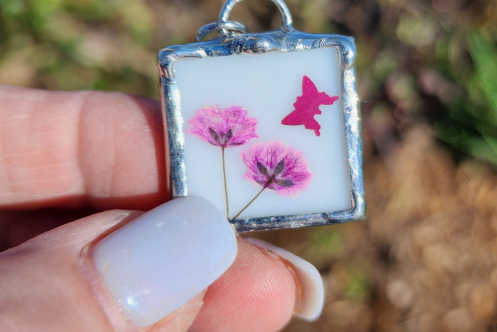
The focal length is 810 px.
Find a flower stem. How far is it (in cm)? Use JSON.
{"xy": [225, 184], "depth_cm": 11.0}
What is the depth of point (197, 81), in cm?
10.9
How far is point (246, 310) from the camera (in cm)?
12.4
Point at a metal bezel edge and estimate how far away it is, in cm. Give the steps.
Position in the image: (264, 47)
Edge pixels: (160, 50), (361, 173)
Apparent size = √((361 − 160)² + (173 − 50)²) = 236 px
Actual size ≈ 3.2 cm
Distance from the camera = focal length × actual size ÷ apparent size = 810 × 3.2 ÷ 236 = 11.0 cm
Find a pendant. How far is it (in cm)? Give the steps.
Position in the image: (264, 121)
Edge pixels: (203, 27), (329, 222)
Apparent size = √((329 − 203)² + (222 − 27)²) = 232 px
Actual size ≈ 3.1 cm
Distance from the camera = focal length × actual size ÷ apparent size = 810 × 3.1 ÷ 232 = 10.8 cm
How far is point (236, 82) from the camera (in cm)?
10.9
